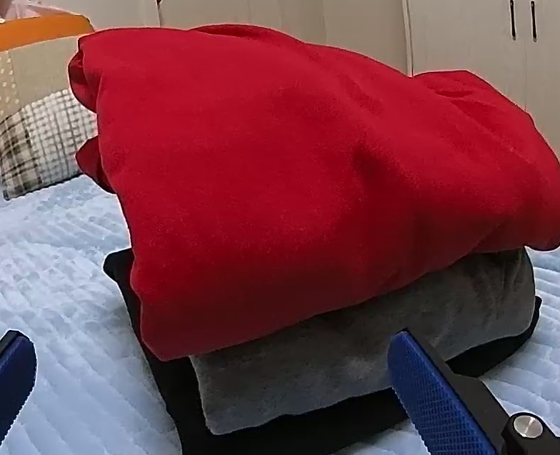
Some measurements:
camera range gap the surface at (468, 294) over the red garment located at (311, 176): 47 mm
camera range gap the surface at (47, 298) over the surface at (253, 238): 218 mm
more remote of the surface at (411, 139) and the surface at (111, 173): The surface at (411, 139)
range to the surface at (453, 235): 177 mm
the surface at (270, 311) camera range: 162 mm
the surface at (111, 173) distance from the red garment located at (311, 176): 76 mm
